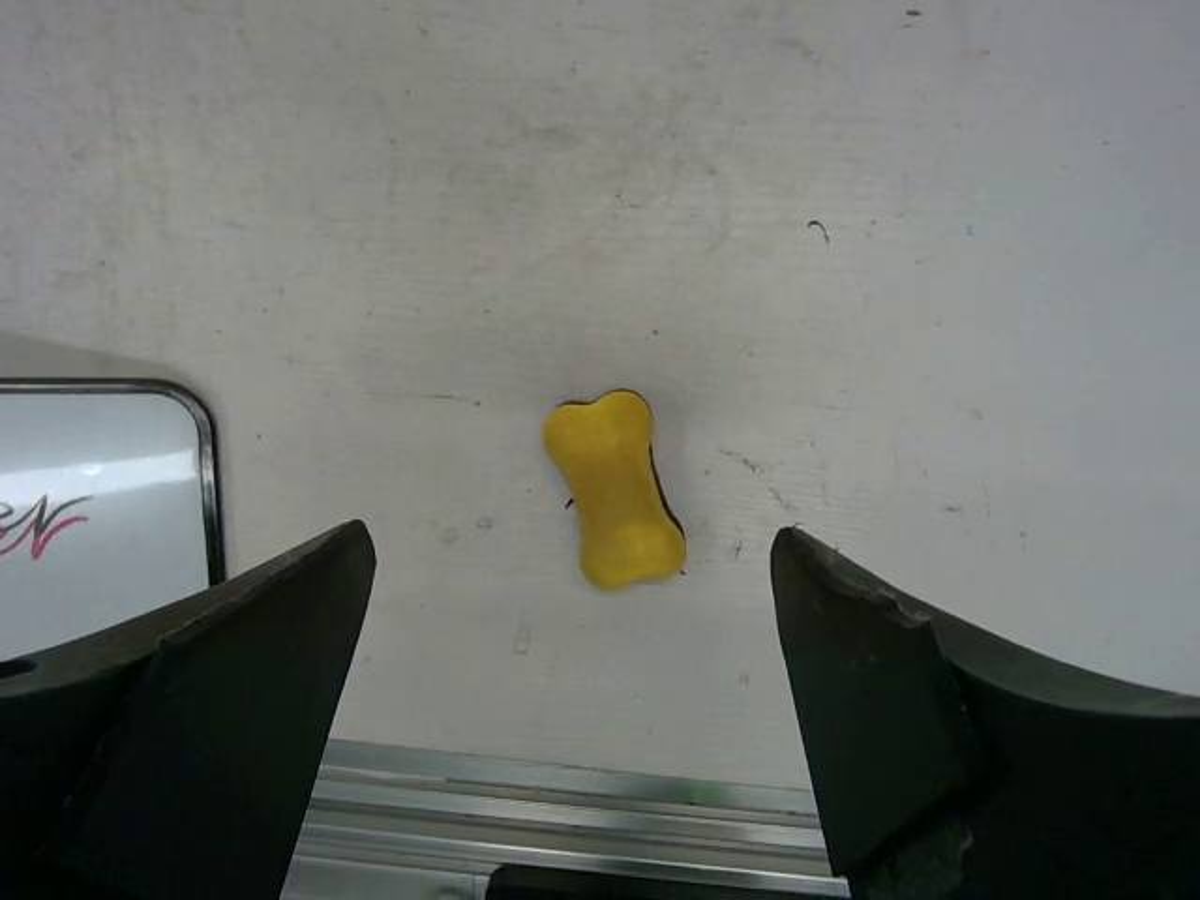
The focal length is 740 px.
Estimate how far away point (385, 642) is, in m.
0.308
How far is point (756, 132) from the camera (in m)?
0.253
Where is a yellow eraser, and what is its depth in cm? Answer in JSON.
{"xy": [597, 441], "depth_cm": 26.0}
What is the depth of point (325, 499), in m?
0.295
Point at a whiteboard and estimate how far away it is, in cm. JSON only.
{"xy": [105, 464], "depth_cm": 29.8}
